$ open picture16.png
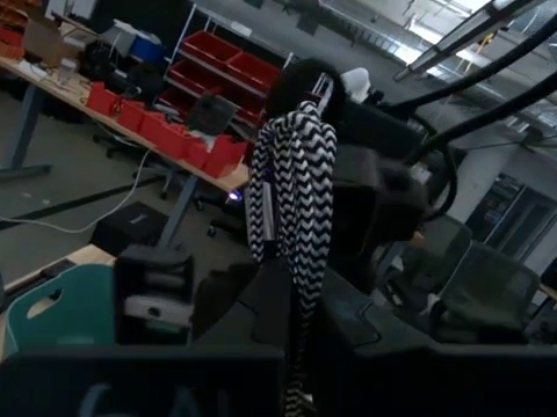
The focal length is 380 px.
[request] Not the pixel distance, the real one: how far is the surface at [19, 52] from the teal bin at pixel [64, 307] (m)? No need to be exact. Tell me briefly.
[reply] ~2.3m
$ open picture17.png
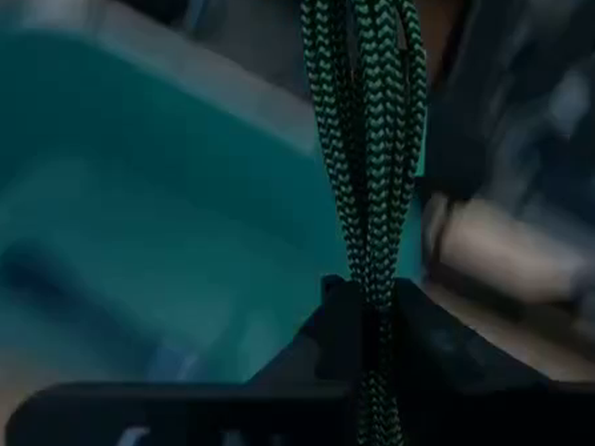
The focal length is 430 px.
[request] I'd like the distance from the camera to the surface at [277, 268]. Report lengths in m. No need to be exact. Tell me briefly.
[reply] Looks like 0.4m.
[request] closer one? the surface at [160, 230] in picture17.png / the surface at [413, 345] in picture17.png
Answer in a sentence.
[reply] Pretty sure it's the surface at [413, 345] in picture17.png.
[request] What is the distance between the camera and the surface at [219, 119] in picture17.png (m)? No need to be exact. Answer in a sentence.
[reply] That's 0.3m.
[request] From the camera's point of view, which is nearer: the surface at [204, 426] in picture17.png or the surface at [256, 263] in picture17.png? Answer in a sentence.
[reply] The surface at [204, 426] in picture17.png is closer to the camera.
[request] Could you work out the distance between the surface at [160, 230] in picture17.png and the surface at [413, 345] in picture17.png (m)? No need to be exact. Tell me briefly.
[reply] Estimated: 0.3m.
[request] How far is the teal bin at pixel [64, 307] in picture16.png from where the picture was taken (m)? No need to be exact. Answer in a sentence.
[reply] It's roughly 0.5m from the lens.
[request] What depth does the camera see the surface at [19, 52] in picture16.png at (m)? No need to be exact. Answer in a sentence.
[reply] I'd estimate 2.1m.
